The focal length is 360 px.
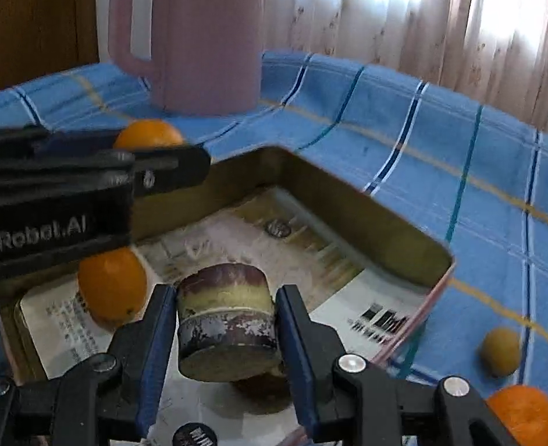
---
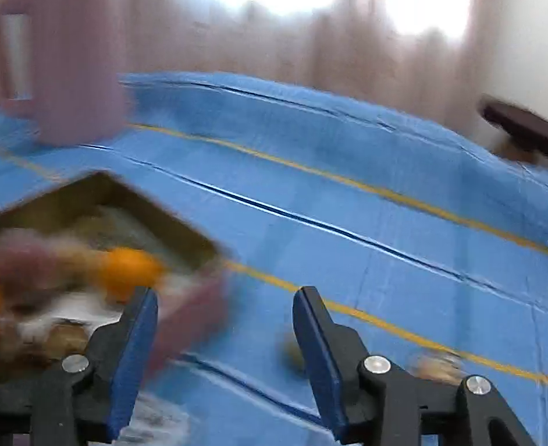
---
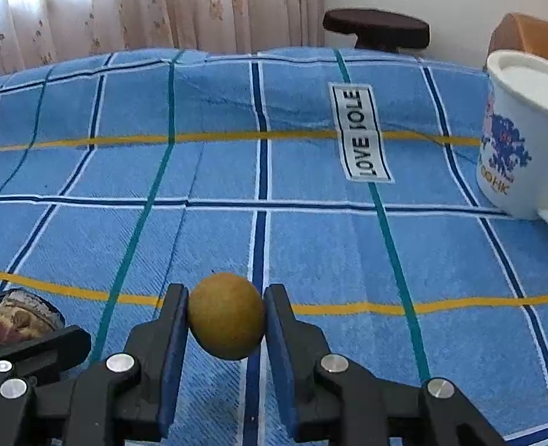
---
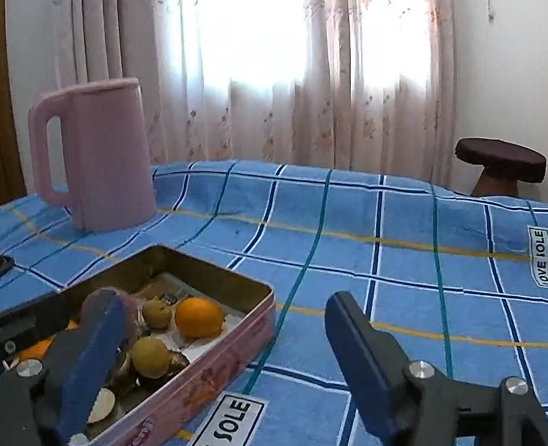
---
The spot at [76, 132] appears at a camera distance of 42.6 cm.
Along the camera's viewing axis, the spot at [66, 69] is 82.4 cm out.
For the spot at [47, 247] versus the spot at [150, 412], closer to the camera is the spot at [150, 412].
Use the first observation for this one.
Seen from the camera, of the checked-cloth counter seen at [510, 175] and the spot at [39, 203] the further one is the checked-cloth counter seen at [510, 175].
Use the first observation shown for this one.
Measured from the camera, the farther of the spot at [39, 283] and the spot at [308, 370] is the spot at [39, 283].
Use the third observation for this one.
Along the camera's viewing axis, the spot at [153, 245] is 20.3 cm out.
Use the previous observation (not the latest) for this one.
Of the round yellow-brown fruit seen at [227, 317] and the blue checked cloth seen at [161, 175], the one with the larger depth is the blue checked cloth.
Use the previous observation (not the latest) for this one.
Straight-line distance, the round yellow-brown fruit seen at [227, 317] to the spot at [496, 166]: 21.6 cm.
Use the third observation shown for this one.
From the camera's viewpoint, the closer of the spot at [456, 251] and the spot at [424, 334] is the spot at [424, 334].
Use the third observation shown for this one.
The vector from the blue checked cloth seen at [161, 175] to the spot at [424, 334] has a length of 20.5 cm.
